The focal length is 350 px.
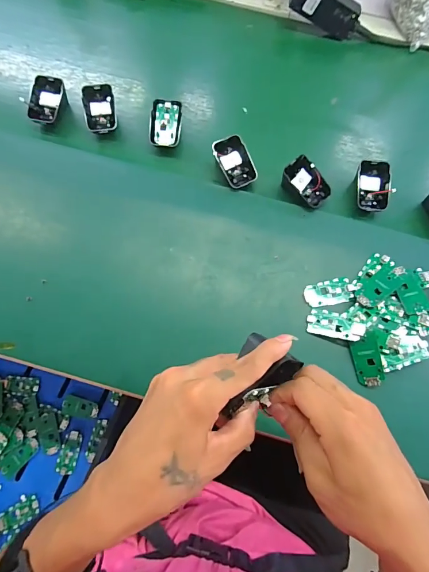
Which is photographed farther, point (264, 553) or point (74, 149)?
point (74, 149)

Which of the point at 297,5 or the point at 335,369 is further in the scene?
the point at 297,5

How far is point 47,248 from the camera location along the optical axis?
45.7 centimetres

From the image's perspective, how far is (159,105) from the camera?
0.505 meters

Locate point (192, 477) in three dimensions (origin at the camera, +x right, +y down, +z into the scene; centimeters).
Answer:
(-1.3, 11.9, 22.0)

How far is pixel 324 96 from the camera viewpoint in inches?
26.45

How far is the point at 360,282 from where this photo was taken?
17.50 inches

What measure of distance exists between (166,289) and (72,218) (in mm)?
165

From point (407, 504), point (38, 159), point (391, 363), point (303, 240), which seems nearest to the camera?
point (407, 504)

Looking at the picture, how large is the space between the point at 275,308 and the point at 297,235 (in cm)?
10.6

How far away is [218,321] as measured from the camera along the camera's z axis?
1.437 feet

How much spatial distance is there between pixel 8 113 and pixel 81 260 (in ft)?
1.012

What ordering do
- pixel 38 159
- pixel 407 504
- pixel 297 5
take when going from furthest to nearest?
1. pixel 297 5
2. pixel 38 159
3. pixel 407 504

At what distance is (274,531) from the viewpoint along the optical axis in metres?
0.460

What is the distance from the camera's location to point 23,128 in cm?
55.4

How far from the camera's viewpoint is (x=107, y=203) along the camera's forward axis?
490 millimetres

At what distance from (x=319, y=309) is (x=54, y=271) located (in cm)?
33.9

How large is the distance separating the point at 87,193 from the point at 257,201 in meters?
0.240

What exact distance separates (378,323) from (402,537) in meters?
0.248

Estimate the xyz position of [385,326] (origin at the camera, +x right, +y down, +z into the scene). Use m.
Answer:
(0.208, 0.049, 0.421)

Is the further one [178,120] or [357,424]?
[178,120]

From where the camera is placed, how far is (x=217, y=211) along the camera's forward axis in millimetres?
476

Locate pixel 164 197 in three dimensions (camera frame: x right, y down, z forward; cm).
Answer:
(-7.2, -12.8, 50.0)
